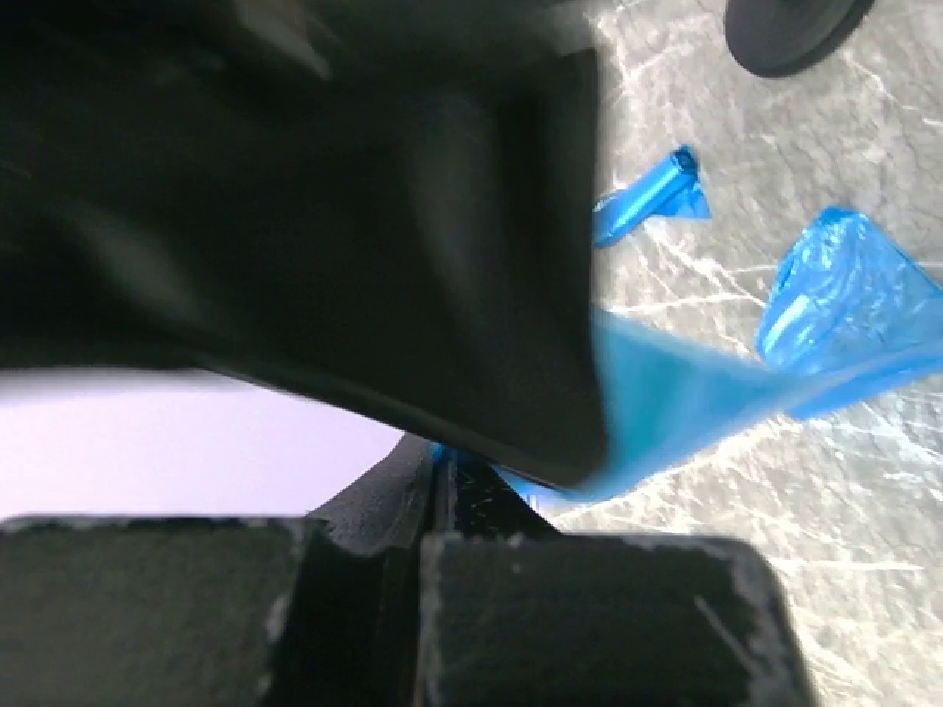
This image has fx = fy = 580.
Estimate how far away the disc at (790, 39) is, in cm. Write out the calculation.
Actual size ≈ 8.6 cm
Edges: (727, 39), (845, 39)
Size in pixels = 845 - 727 = 118 px
Depth = focal length * actual size / size in pixels = 580 * 8.6 / 118 = 42.3 cm
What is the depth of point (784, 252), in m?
0.411
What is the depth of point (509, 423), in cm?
9.7
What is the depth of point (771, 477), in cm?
41.9
